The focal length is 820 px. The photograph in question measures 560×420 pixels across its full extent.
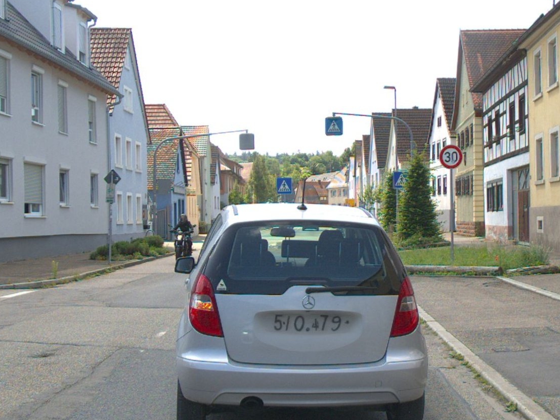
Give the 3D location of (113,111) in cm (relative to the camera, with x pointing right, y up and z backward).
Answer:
(-737, 413, -3649)

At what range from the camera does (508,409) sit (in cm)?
656

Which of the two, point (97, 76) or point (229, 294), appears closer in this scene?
point (229, 294)

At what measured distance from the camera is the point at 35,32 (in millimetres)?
29632

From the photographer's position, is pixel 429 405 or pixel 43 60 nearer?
pixel 429 405

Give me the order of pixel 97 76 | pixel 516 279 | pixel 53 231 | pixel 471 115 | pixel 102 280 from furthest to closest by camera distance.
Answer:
pixel 471 115 > pixel 97 76 > pixel 53 231 > pixel 102 280 > pixel 516 279

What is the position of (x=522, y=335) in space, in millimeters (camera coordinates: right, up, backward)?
(3012, -1490, -10032)

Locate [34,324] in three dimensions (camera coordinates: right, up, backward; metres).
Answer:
(-3.49, -1.55, -11.77)

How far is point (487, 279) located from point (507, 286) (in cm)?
121

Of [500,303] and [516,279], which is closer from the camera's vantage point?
[500,303]

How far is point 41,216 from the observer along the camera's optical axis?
1115 inches

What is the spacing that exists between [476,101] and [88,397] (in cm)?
3923

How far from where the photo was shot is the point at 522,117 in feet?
103

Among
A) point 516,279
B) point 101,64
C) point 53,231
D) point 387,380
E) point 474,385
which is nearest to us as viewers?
point 387,380

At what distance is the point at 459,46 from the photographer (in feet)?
157

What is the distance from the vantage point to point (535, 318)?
38.0 ft

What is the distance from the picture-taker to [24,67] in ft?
87.8

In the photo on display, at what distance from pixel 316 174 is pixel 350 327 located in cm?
3382

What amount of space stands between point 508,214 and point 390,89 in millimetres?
14112

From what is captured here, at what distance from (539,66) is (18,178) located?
18100 mm

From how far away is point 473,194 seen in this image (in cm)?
4386

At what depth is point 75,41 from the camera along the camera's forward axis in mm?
32776

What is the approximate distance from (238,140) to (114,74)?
9.00 metres
